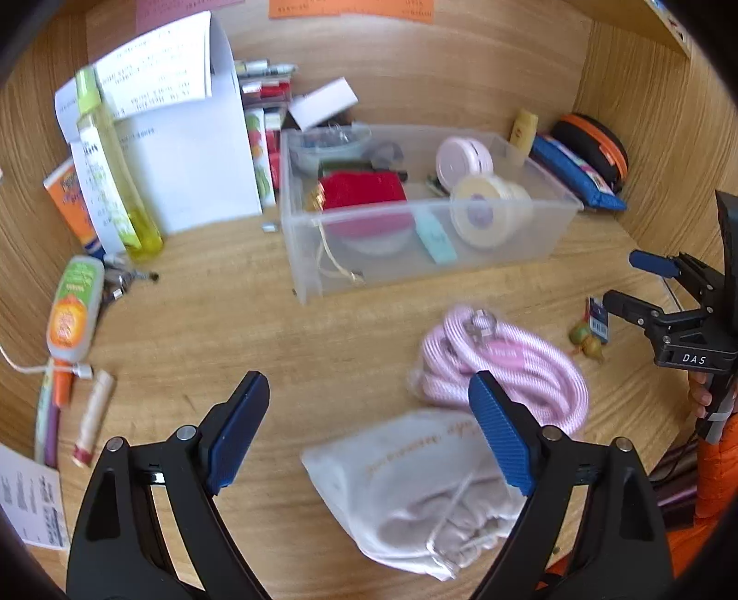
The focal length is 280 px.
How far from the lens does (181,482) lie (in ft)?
0.153

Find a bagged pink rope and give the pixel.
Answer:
(517,365)

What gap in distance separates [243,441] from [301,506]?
77 millimetres

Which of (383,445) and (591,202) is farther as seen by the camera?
(591,202)

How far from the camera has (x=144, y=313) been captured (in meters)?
0.190

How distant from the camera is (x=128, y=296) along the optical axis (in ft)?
0.657

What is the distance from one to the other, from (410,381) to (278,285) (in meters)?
0.124

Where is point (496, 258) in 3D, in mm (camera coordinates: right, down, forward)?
(113, -36, 232)

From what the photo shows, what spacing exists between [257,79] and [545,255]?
0.329 metres

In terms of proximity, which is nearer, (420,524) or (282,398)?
(420,524)

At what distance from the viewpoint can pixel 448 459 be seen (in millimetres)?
104

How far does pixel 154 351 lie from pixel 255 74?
268 millimetres

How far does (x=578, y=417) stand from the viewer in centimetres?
12.3

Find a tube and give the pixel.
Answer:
[74,309]

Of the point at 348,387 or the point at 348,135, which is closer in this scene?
the point at 348,387

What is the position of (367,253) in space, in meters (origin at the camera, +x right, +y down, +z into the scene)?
(-0.002, -0.030, 0.184)

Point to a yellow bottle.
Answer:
(116, 176)

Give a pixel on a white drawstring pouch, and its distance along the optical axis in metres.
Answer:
[406, 480], 0.100 metres

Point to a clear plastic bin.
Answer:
[544, 217]

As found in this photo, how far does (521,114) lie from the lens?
13.08 inches

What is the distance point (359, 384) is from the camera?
0.558ft

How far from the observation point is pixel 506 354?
0.162m

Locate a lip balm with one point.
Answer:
[92,416]
